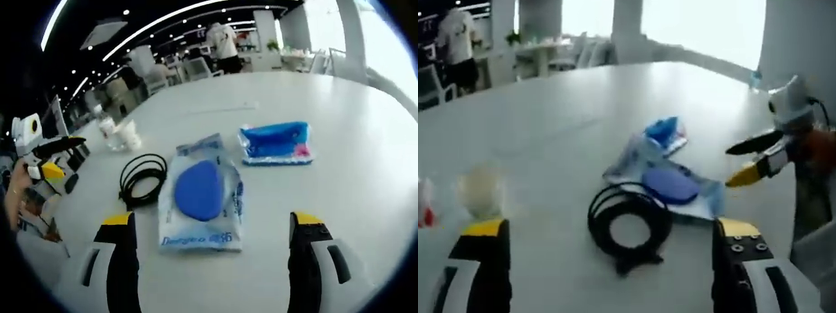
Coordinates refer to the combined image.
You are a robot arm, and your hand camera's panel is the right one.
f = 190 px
Input: how far pixel (509,21) from the white table at pixel (557,118)
Output: 5489 mm
Input: Please report the distance between the lens and the blue tissue pack at pixel (663,129).
Output: 445 mm
Input: Between pixel (488,200) and pixel (722,133), which is at greater depth?
Output: Pixel (722,133)
Input: From where this photo was taken, how far away is the white table at pixel (557,118)?
Output: 508 mm
Input: is pixel (490,113) behind pixel (509,21) depth-wise
Output: No
Input: Depth estimate for pixel (509,110), please.
Output: 524 mm
Input: Quick one: depth of pixel (606,46)?
Output: 2180 mm
Input: What depth would a depth sensor at the camera report for pixel (513,13)?
Output: 3457 mm
